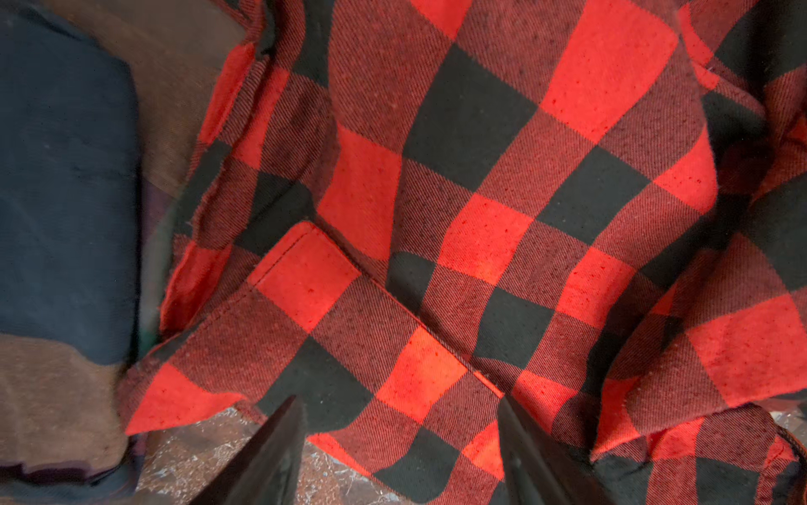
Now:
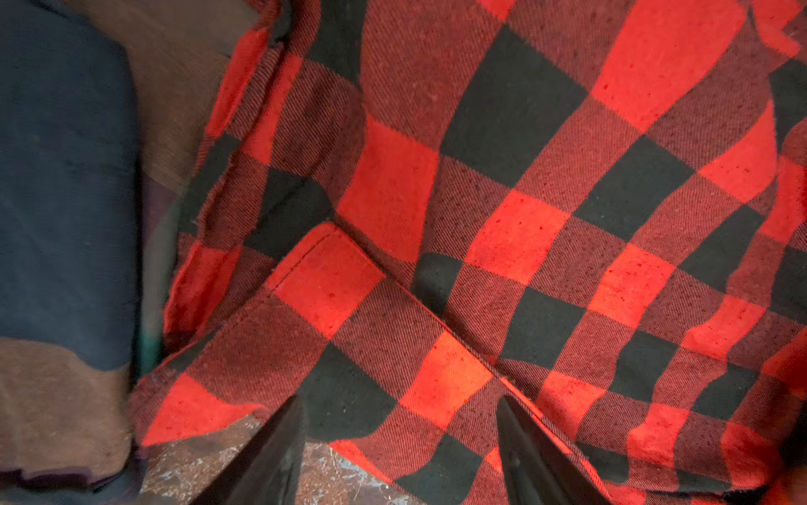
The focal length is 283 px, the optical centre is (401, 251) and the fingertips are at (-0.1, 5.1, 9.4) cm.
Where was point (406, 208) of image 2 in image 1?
[376, 208]
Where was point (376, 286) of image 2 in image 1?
[352, 283]
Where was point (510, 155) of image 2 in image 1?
[469, 161]
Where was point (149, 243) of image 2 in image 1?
[148, 243]
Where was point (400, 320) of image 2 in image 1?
[375, 316]
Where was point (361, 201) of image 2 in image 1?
[337, 202]
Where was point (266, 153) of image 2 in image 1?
[256, 158]
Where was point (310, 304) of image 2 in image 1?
[291, 299]
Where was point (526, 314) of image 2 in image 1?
[495, 313]
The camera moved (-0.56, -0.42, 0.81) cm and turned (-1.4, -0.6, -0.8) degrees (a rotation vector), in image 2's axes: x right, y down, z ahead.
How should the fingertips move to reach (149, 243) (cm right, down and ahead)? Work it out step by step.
Same point in image 1: (148, 243)
Lens distortion: small
With the camera's turn undone = (148, 243) rotated by (1.4, 0.6, 0.8) degrees = (153, 233)
Shift in y = 233 − 243 = -10 px
Pixels from centre = 233 − 251 = -18 px
Depth = (focal length × move down − pixels from centre × move ahead) / shift = (283 × (-0.42) − (-18) × 0.81) / (-10) = (-118.86 − (-14.58)) / (-10) = -104.28 / (-10) = 10.4 cm
Right of the camera = (x − centre x) × depth / focal length = (149 − 401) × 10.4 / 283 = -9.3 cm
Down from the camera = (y − centre y) × depth / focal length = (243 − 251) × 10.4 / 283 = -0.3 cm
From the fingertips = (right, down, depth) − fingertips = (-9.3, -0.3, 10.4) − (-0.1, 5.1, 9.4) = (-9.2, -5.4, 1.0) cm
Would the fingertips close on that exact spot? no
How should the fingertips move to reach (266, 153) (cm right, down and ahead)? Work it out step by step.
Same point in image 1: (256, 158)
Lens distortion: small
With the camera's turn undone = (256, 158) rotated by (1.4, 0.6, 0.8) degrees = (260, 149)
Shift in x = 260 − 266 = -6 px, too small to triangulate
Depth by eye ≈ 10.7 cm
Right of the camera ≈ -5.1 cm
Down from the camera ≈ -3.5 cm
From the fingertips = (right, down, depth) − fingertips = (-5.1, -3.5, 10.7) − (-0.1, 5.1, 9.4) = (-5.0, -8.6, 1.3) cm
Would the fingertips close on that exact spot? no
